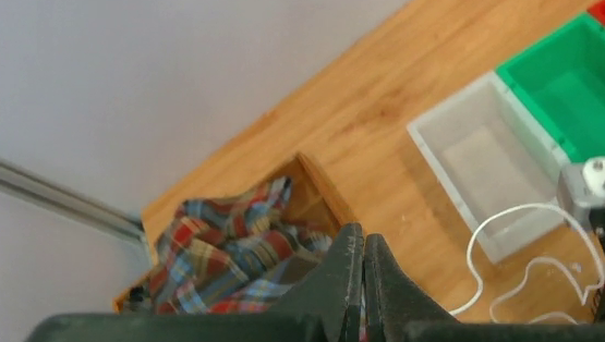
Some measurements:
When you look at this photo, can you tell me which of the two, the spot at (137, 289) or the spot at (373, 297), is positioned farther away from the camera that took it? The spot at (137, 289).
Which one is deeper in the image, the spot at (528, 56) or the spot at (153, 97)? The spot at (153, 97).
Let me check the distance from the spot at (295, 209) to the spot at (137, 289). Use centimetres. Approx. 24.1 cm.
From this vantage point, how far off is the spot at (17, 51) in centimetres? Approx. 59.4 cm.
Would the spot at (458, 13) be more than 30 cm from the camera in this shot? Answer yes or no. Yes.
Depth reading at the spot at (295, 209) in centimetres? Approx. 61.6 cm.
